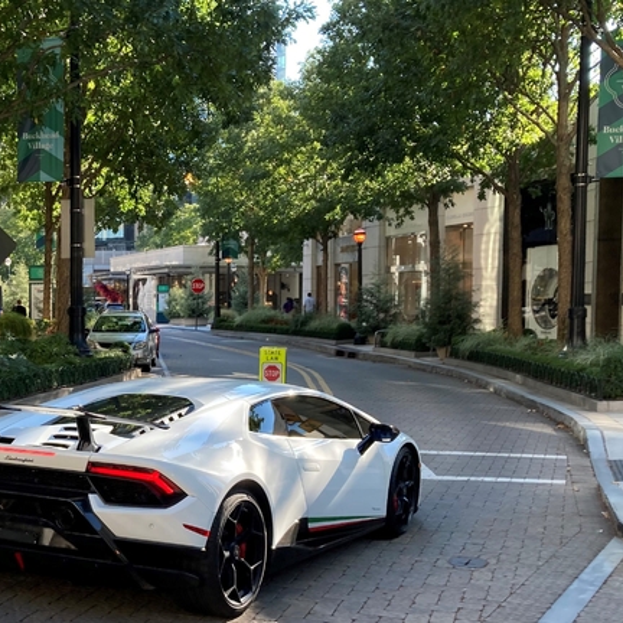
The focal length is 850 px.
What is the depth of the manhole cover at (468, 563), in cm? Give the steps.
Opposite edges: (448, 561), (487, 564)
Physical size ≈ 28.2 cm
Size in the image = √((487 - 448)² + (564 - 561)²) = 39 px
Depth = focal length · physical size / size in the image = 850 · 28.2 / 39 = 614.6 cm
